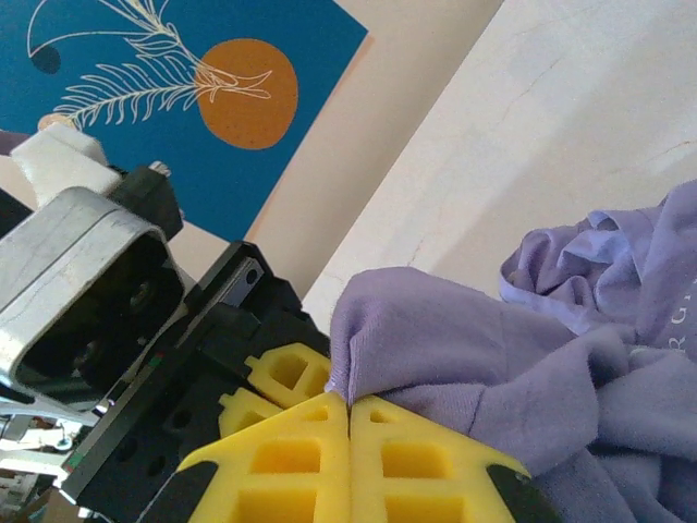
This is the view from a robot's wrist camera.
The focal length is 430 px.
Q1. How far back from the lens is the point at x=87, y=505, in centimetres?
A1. Around 12.0 centimetres

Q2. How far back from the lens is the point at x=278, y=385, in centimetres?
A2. Around 13.4 centimetres

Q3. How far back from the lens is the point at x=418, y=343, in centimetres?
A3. Around 10.7 centimetres

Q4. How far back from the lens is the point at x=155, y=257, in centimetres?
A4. Around 10.9 centimetres

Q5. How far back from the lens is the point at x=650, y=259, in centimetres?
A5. Around 24.2 centimetres

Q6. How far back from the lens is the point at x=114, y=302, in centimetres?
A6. Around 10.3 centimetres

